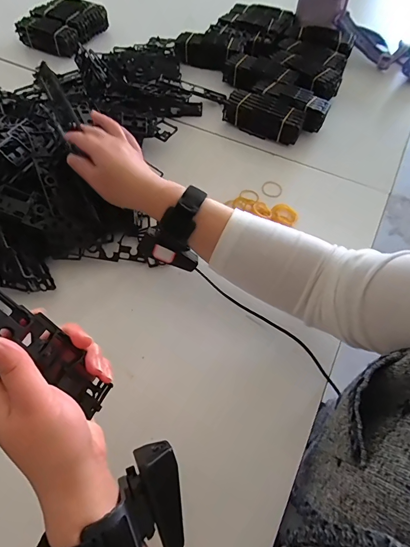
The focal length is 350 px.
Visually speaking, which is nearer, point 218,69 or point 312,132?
point 312,132

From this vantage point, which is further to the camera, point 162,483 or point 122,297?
point 122,297

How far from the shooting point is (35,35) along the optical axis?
2.195ft

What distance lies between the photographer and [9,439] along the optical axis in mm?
206

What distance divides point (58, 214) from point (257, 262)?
9.76 inches

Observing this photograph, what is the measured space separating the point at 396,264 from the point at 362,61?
2.013 feet

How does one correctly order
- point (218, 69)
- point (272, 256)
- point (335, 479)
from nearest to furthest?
point (335, 479)
point (272, 256)
point (218, 69)

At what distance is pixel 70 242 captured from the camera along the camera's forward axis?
42.8cm

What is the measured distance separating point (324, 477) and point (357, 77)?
724 mm

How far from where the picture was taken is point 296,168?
1.861 feet

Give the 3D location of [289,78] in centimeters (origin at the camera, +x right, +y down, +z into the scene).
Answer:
(14.3, -33.6, 61.2)

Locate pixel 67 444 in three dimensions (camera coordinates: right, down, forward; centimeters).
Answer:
(-8.3, 10.2, 20.8)

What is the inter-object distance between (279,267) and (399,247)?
4.187ft

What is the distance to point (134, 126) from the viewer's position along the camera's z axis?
20.43 inches

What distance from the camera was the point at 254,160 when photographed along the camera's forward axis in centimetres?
58.2

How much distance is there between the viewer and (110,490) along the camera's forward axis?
0.231 meters

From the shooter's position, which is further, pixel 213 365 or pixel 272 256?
pixel 213 365

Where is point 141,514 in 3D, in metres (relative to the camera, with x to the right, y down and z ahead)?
(-0.044, 0.164, 0.241)

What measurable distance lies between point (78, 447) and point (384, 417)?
0.225 m

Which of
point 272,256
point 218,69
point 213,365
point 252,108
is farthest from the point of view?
point 218,69

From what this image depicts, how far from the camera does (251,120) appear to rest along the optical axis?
0.579 meters

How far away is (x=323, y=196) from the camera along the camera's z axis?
57.6 cm
